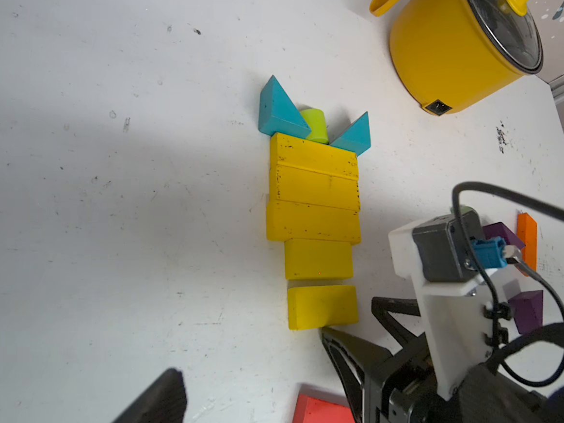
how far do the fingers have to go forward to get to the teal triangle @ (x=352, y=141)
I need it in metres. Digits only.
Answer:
0.246
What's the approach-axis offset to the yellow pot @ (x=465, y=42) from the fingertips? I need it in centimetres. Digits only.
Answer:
33.6
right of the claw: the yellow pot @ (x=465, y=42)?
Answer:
yes
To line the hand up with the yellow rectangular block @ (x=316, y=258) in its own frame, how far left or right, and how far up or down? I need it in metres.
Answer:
left by 0.005, then down by 0.080
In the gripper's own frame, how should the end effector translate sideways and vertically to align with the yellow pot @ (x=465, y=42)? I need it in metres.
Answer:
right by 0.160, then up by 0.067
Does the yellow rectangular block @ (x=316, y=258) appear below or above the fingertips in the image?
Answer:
above
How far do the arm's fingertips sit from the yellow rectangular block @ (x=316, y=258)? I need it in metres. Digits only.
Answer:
0.181
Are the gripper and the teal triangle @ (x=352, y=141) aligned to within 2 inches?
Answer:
yes
